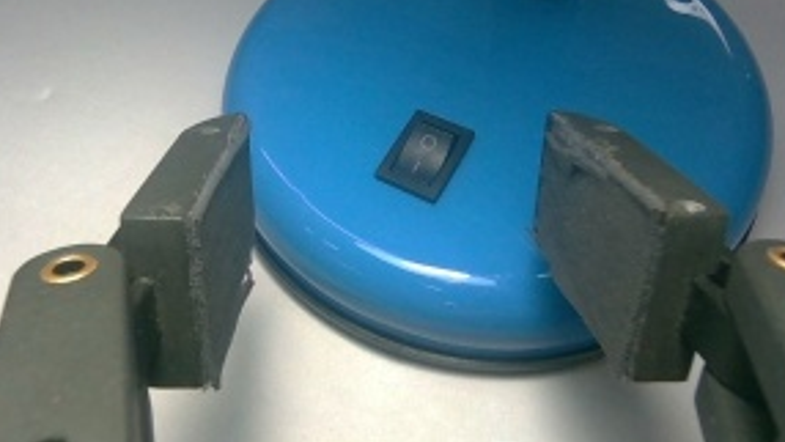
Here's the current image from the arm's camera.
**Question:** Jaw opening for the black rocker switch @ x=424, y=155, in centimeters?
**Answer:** About 1.5 centimeters.

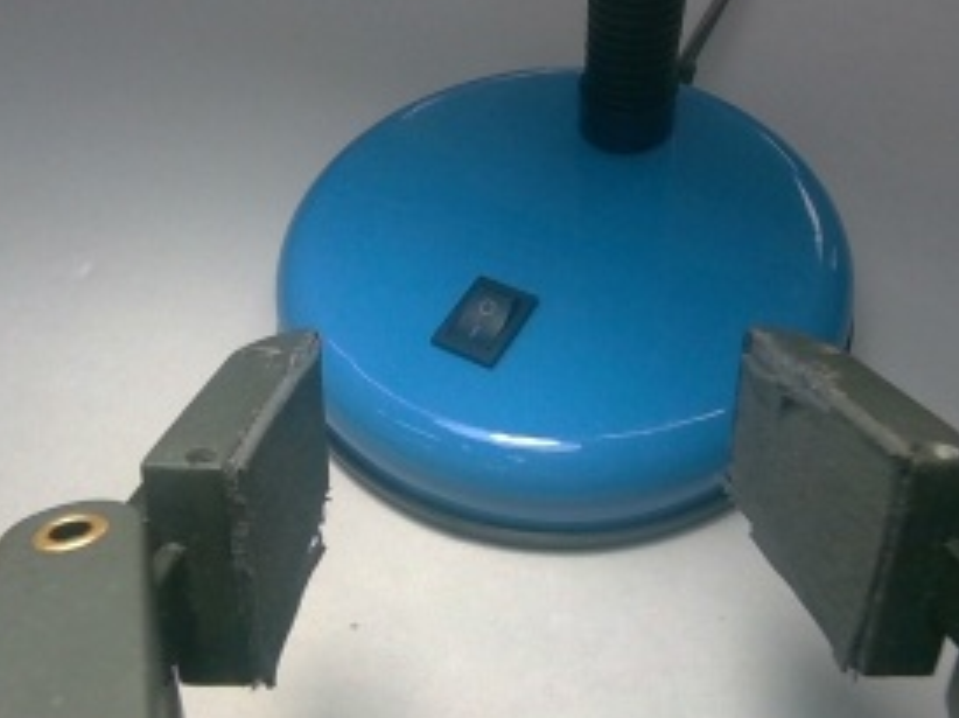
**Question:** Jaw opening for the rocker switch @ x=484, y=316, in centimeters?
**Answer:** About 1.3 centimeters.

